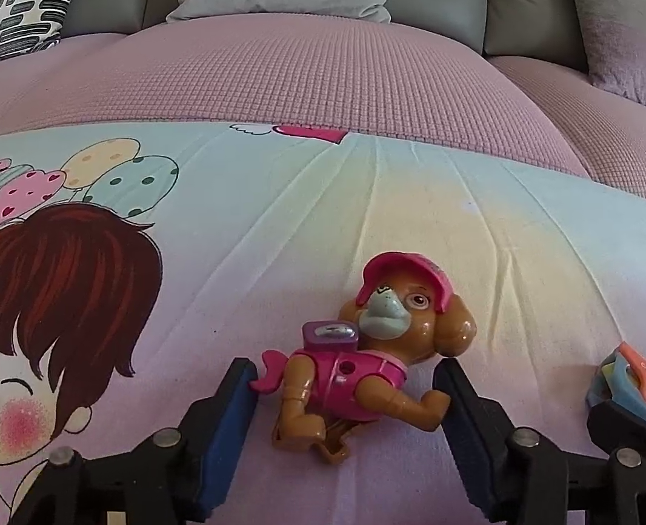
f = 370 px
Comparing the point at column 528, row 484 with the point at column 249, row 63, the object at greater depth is the point at column 249, row 63.
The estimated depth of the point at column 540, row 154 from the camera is three hundred seven millimetres.
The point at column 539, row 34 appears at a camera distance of six hundred twelve millimetres.
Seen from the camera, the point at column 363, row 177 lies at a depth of two hundred nine millimetres.
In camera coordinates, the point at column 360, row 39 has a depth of four hundred forty-nine millimetres.
